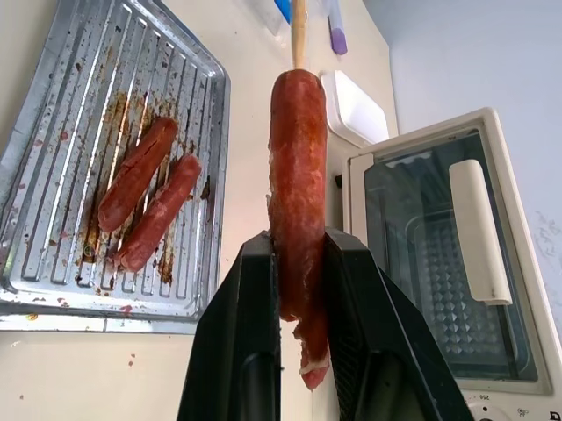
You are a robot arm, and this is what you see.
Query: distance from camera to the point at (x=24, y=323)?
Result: ~15.6 cm
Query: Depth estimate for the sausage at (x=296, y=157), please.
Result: ~9.2 cm
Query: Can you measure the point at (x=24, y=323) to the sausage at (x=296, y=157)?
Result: ~15.0 cm
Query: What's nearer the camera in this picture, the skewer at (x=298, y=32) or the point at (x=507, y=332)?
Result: The skewer at (x=298, y=32)
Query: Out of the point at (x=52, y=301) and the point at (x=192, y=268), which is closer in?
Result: The point at (x=52, y=301)
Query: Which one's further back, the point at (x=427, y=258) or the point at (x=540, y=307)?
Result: The point at (x=427, y=258)
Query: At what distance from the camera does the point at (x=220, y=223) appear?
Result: ~26.4 cm
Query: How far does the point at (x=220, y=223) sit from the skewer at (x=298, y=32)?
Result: ~16.8 cm
